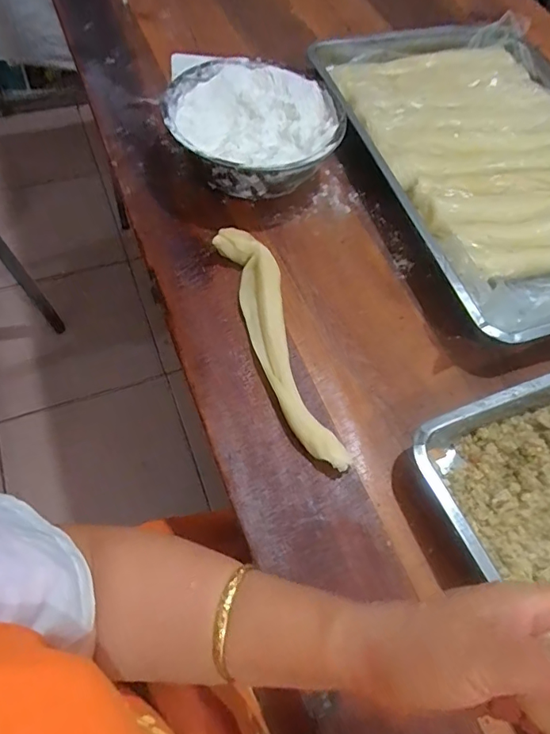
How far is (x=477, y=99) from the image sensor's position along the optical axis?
724 millimetres

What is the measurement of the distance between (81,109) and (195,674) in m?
1.937

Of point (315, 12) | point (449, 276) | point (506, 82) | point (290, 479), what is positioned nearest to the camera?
point (290, 479)

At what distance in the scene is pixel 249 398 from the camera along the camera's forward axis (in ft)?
1.593

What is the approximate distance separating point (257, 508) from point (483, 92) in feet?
2.332

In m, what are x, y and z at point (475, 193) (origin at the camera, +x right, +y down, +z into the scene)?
(0.265, -0.229, 0.627)

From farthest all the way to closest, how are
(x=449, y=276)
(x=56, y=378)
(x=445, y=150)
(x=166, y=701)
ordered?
(x=56, y=378) > (x=445, y=150) > (x=449, y=276) > (x=166, y=701)

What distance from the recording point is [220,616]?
273mm

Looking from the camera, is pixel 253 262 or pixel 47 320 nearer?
pixel 253 262

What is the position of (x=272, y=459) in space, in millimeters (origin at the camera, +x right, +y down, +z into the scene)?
(-3, 88, 455)

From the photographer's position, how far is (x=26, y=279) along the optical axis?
1327 mm

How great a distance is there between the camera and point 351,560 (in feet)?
1.364

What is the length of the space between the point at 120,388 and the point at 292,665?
1.069 metres

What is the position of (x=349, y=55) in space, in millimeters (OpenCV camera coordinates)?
(117, -491, 750)

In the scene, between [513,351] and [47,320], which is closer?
[513,351]

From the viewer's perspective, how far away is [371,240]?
0.606 metres

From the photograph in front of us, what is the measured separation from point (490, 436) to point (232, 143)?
0.469 m

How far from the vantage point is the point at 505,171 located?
64.9 cm

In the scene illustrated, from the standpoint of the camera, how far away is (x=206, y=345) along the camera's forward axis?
0.510 m

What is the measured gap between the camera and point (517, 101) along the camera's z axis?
0.721m

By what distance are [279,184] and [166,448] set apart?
0.846 m

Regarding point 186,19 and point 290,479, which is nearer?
point 290,479

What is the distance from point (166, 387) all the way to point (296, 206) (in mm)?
724
